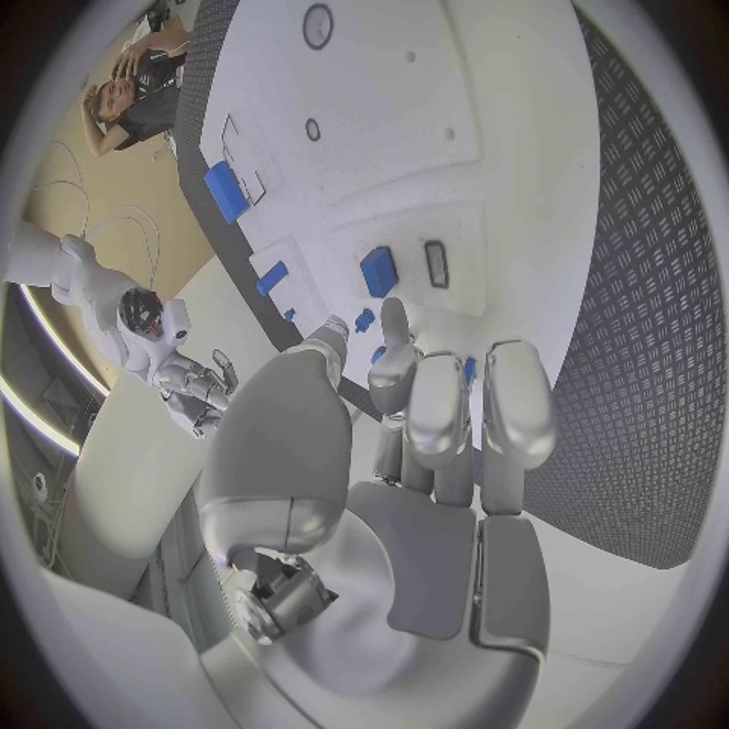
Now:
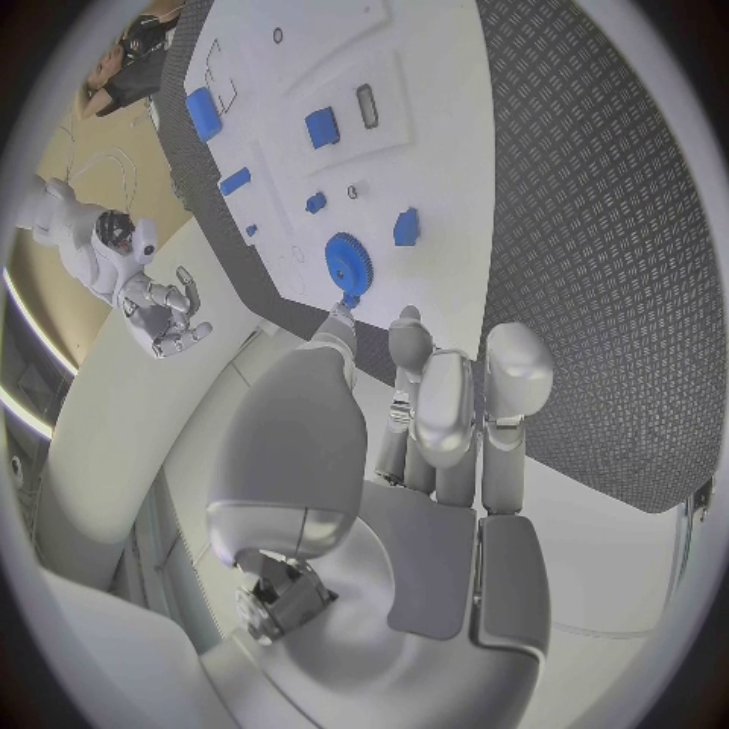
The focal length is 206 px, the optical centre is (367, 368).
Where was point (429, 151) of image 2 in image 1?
[499, 319]
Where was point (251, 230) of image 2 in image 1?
[289, 314]
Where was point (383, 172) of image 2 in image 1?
[444, 319]
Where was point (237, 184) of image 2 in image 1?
[273, 282]
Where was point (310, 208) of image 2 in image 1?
[359, 328]
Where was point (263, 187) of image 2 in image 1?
[303, 287]
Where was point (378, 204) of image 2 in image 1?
[435, 341]
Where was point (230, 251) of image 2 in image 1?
[263, 311]
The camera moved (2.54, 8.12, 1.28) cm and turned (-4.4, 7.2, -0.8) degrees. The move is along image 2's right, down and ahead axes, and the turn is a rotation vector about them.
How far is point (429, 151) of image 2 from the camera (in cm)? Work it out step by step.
In image 1: (499, 319)
Lens distortion: too large to triangulate
Depth ≈ 10.1 cm
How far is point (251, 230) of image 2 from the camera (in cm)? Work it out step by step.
In image 1: (289, 314)
Lens distortion: too large to triangulate
Depth ≈ 25.3 cm
